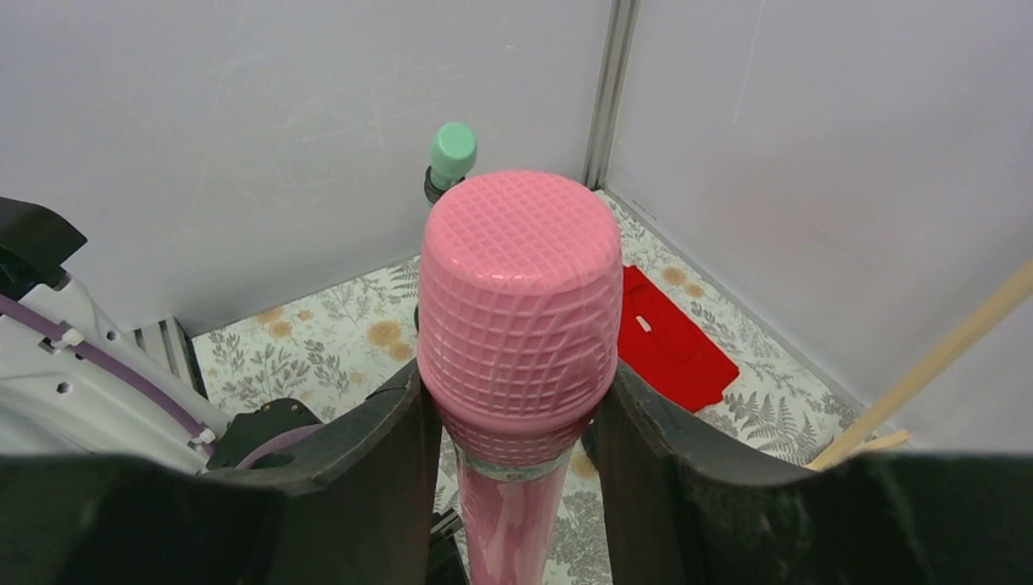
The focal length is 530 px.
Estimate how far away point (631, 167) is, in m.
0.916
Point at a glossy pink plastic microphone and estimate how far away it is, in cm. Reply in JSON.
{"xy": [521, 273], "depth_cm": 8.7}
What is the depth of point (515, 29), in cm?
71.2
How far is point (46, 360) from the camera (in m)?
0.257
